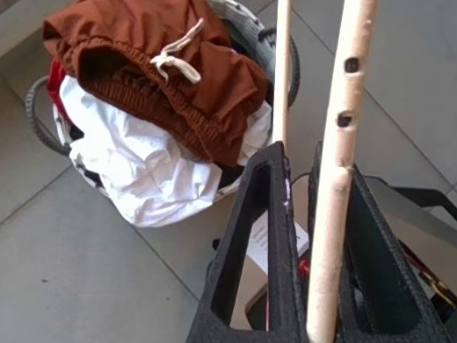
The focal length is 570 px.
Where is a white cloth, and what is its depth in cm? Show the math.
Pixel: (159, 183)
Edge pixels: (106, 194), (153, 125)
Apparent size = √((153 - 106)² + (194 - 125)²) = 83 px
Physical size ≈ 12.9 cm
Distance = focal length × physical size / apparent size = 570 × 12.9 / 83 = 88.6 cm
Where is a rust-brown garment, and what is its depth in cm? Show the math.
Pixel: (108, 33)
Edge pixels: (75, 2), (256, 108)
Apparent size = √((256 - 75)² + (108 - 2)²) = 210 px
Physical size ≈ 30.3 cm
Distance = focal length × physical size / apparent size = 570 × 30.3 / 210 = 82.2 cm
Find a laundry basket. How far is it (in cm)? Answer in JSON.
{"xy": [252, 38], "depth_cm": 95.9}
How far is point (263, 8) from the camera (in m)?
1.317
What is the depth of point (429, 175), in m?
1.337
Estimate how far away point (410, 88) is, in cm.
135.1
